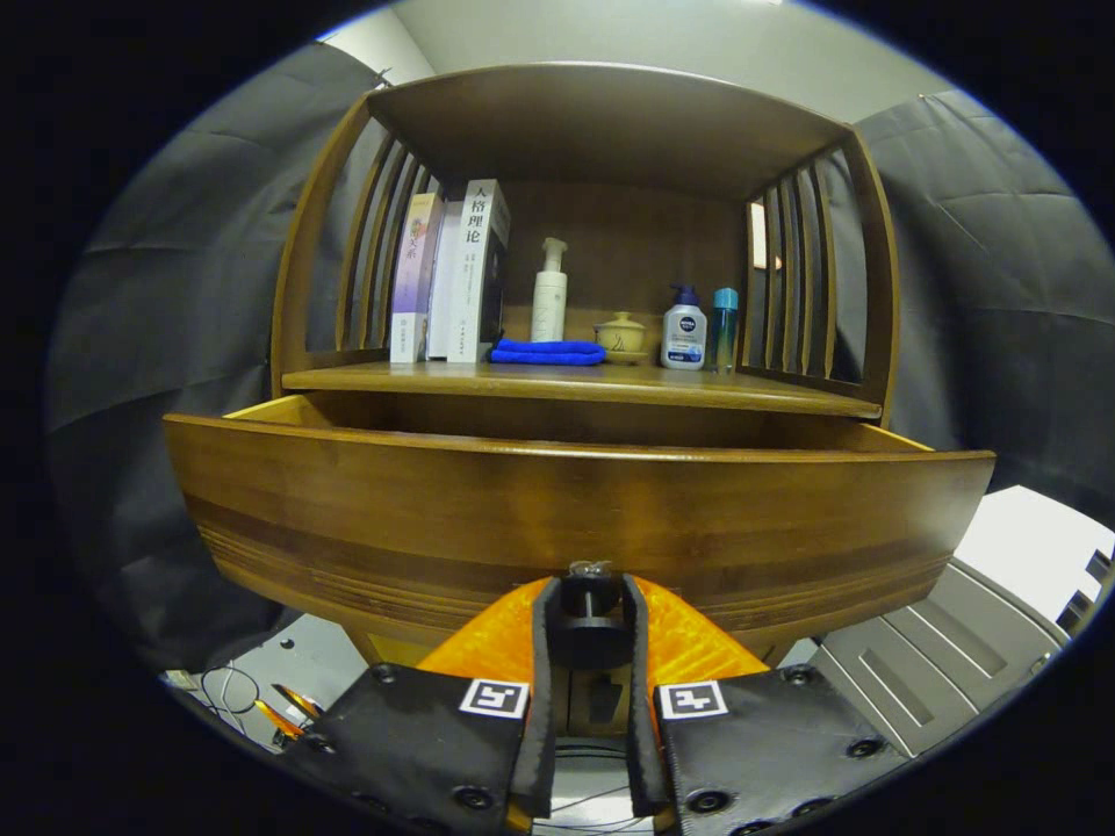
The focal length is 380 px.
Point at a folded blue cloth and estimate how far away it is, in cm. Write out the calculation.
Pixel: (547, 353)
Opposite edges: (491, 352), (606, 354)
Apparent size = √((606 − 491)² + (354 − 352)²) = 115 px
True size ≈ 13.5 cm
Depth = focal length × true size / apparent size = 380 × 13.5 / 115 = 44.6 cm
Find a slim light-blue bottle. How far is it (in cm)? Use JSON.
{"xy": [724, 329], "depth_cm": 50.9}
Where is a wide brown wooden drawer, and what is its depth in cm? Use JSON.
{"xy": [580, 511], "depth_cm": 14.7}
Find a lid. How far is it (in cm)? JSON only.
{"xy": [625, 322], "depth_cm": 51.2}
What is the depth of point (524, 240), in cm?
53.4
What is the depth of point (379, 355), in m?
0.41
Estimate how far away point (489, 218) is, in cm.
36.4
